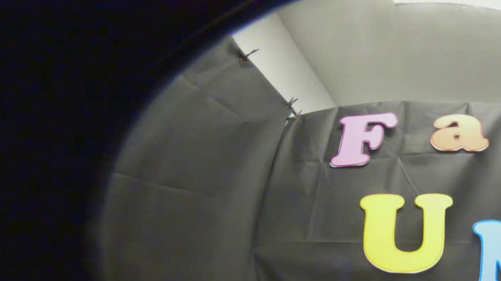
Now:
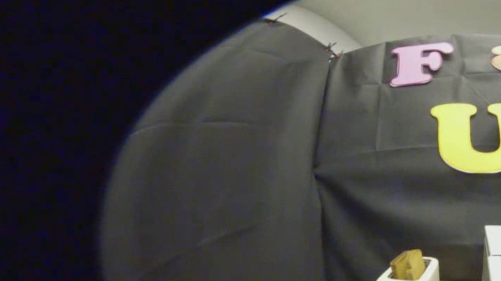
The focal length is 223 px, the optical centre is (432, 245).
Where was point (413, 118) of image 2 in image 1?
[345, 207]
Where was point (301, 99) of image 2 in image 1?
[251, 173]
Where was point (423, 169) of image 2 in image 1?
[348, 264]
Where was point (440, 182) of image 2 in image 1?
[364, 278]
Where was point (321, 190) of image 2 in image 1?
[258, 270]
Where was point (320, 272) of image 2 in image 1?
out of view
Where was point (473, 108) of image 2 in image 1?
[401, 200]
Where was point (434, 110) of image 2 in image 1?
[363, 200]
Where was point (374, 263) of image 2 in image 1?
out of view
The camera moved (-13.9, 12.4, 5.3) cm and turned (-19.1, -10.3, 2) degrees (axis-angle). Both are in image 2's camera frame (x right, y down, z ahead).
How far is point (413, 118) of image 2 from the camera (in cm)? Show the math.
Same point in image 1: (345, 207)
Lens distortion: too large to triangulate
Estimated depth ≈ 71.6 cm
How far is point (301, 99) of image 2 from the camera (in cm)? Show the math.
Same point in image 1: (251, 173)
Lens distortion: too large to triangulate
Estimated depth ≈ 59.2 cm
